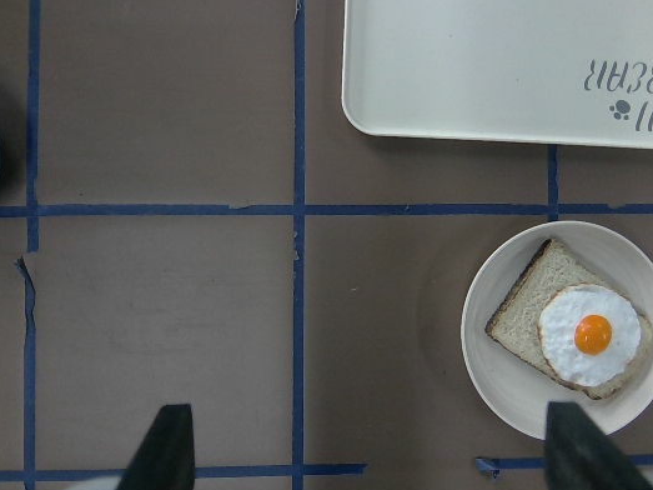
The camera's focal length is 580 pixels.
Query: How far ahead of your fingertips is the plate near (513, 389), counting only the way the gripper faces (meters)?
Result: 0.358 meters
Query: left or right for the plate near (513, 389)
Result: right
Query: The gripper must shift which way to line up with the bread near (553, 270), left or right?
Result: right
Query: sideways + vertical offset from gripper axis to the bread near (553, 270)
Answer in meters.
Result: right: 0.197 meters, then down: 0.037 meters
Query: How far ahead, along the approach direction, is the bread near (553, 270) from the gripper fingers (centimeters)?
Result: 36.4 centimeters
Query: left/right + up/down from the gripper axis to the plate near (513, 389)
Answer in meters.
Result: right: 0.163 meters, then down: 0.147 meters
